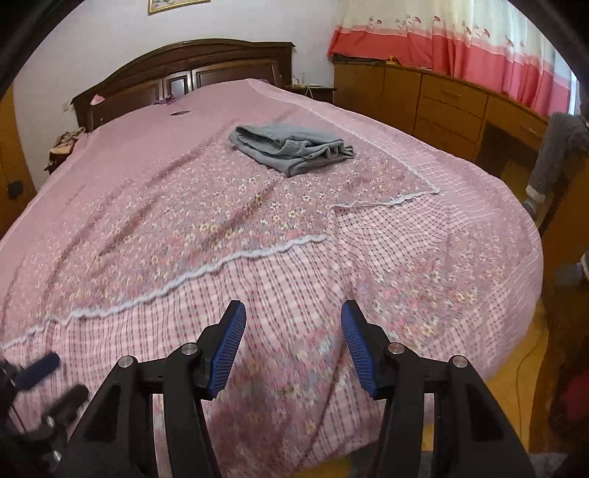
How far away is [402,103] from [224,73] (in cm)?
155.5

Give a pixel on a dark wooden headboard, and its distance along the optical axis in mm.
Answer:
(184, 74), 1388 mm

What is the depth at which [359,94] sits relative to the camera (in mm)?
1804

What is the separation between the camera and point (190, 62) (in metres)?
1.332

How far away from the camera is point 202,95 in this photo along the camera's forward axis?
1263 mm

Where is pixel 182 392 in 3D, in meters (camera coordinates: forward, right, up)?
(0.054, -0.035, -0.047)

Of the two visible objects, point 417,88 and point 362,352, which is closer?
point 362,352

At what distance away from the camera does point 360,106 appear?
6.064 ft

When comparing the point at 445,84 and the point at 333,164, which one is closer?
the point at 333,164

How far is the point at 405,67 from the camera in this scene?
122.8 cm

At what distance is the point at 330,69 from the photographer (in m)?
1.957

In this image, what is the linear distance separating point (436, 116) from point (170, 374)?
5.902 feet

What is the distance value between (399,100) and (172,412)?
6.682 ft

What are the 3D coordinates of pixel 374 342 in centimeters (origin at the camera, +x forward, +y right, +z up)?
(8.3, 3.3, -4.0)

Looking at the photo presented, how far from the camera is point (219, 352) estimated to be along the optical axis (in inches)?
3.13

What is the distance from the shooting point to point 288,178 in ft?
1.091

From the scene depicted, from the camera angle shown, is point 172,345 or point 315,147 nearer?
point 172,345

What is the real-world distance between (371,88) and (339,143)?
1872 millimetres

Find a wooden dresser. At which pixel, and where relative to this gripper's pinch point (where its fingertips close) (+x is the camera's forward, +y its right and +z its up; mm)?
(442, 99), offset (948, 1012, 1027)
